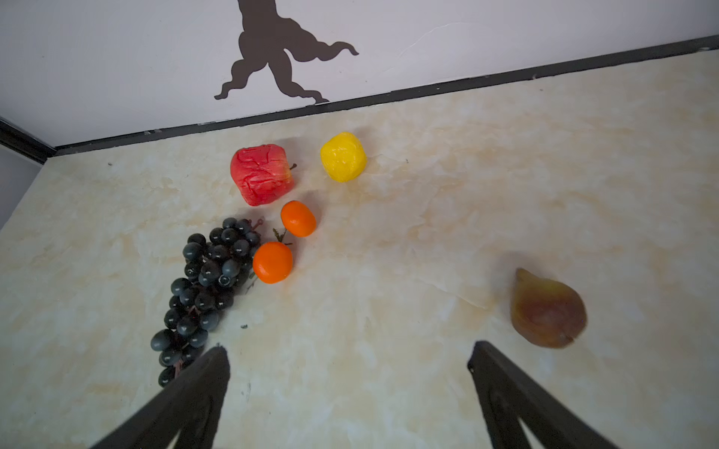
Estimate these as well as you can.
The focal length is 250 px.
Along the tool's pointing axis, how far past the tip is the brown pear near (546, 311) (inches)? Approx. 3.0 inches.
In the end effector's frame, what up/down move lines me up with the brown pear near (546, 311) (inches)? 2.2 inches down.
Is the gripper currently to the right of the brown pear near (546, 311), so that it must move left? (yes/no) No
